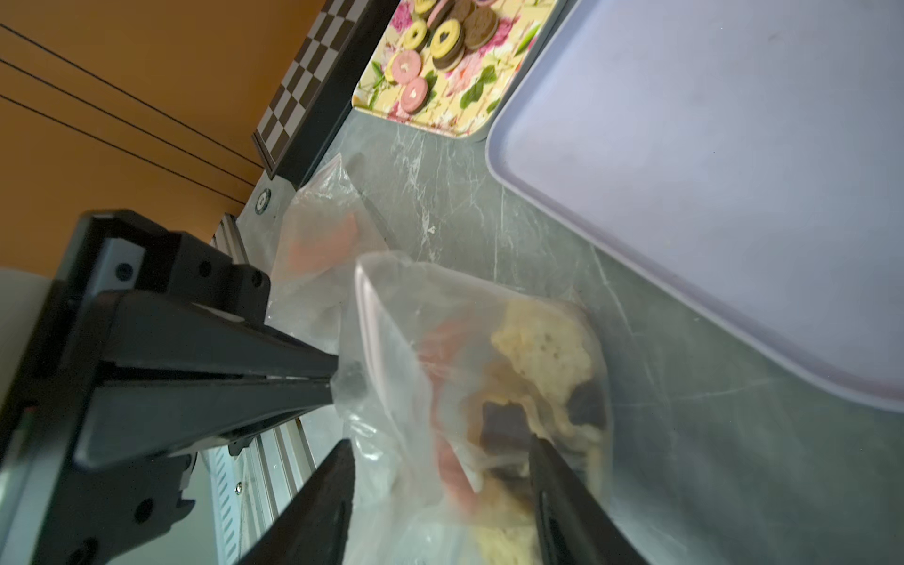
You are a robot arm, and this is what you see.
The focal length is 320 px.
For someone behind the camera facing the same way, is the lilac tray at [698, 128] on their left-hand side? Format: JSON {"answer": "no"}
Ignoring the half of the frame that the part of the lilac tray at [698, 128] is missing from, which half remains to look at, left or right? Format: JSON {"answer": "right"}
